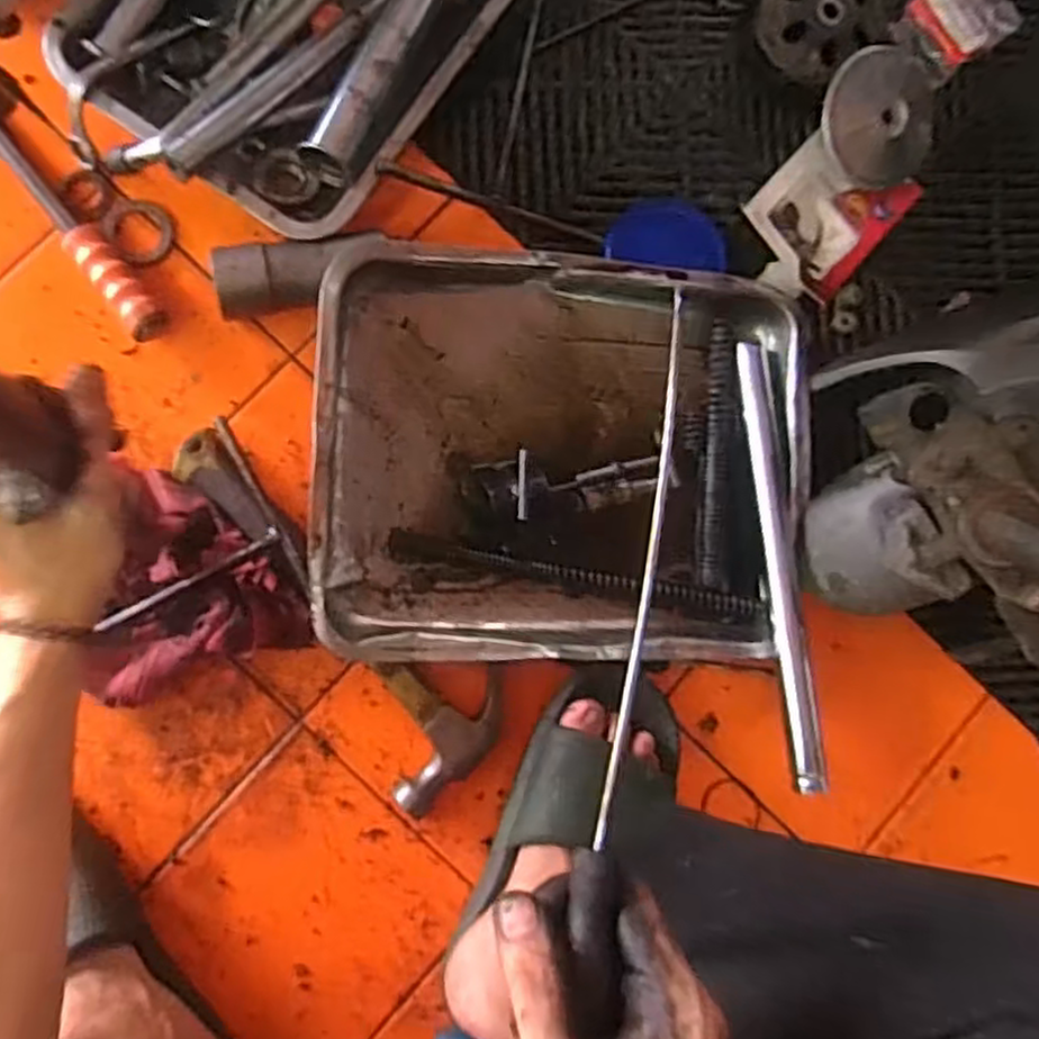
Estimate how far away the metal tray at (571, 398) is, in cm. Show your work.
Opposite edges: (310, 454), (807, 451)
True size ~ 37.9 cm
Size in the image = sqrt((807 - 310)**2 + (454 - 451)**2) = 497 px
Focal length ~ 820 px
Depth = focal length * true size / size in the image = 820 * 37.9 / 497 = 62.5 cm
